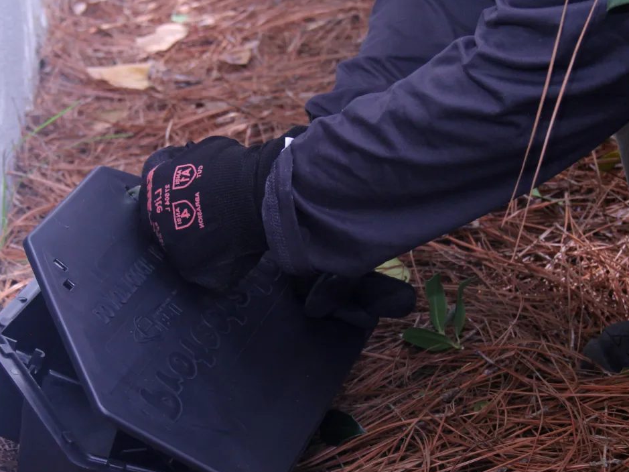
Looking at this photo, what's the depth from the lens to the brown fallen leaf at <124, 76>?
It's roughly 44.6 in from the lens.

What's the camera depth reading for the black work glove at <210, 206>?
I'd estimate 27.1 in.

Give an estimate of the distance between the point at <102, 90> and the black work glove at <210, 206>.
Straight line: 18.6 in.

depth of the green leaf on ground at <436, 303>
30.9 in.

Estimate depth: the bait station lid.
Around 27.1 in.

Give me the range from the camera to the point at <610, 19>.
It's about 23.5 in away.

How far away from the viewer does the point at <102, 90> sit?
43.9 in or so.

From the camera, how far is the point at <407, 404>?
Somewhere near 29.4 in.

